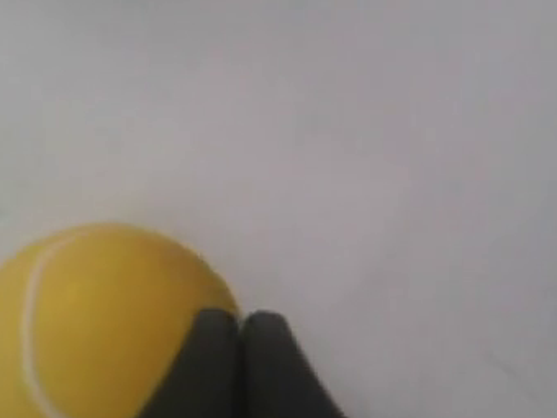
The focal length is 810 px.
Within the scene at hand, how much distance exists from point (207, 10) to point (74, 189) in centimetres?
5.8

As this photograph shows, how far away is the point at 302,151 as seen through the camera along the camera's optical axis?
21.3 centimetres

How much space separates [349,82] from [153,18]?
0.055 meters

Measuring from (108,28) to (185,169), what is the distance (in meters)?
0.041

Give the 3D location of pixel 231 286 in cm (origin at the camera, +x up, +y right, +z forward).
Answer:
(-2.0, -1.2, 20.5)

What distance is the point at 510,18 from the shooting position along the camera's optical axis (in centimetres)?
22.8

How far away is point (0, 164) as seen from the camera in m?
0.197

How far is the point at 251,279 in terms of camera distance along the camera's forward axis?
0.678ft

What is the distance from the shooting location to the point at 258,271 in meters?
0.207

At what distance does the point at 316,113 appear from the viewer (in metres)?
0.214

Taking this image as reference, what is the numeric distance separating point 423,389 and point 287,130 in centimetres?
7.6

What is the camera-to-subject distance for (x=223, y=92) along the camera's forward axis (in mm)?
210

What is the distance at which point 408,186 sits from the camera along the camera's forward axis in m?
0.218

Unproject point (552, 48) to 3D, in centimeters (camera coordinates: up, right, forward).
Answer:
(4.5, 7.7, 23.0)

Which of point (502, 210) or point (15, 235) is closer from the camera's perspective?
point (15, 235)

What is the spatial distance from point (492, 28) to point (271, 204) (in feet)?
0.262

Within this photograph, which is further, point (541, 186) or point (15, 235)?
point (541, 186)

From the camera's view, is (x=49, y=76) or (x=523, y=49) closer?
(x=49, y=76)

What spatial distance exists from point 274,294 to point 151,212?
0.038 meters

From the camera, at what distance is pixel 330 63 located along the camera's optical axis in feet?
0.710

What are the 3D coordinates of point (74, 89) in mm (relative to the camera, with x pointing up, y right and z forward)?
(30, -51, 202)
